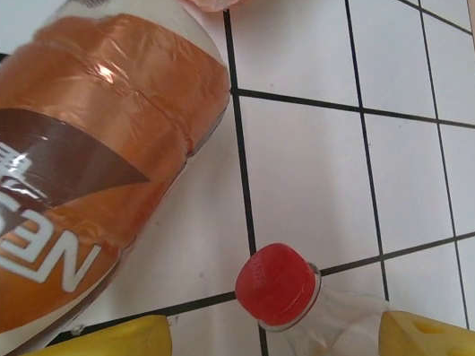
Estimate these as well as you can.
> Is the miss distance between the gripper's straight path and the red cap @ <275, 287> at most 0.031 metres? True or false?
True.
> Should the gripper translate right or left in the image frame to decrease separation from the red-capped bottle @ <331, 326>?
right
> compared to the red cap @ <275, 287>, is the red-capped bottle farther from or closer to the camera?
farther
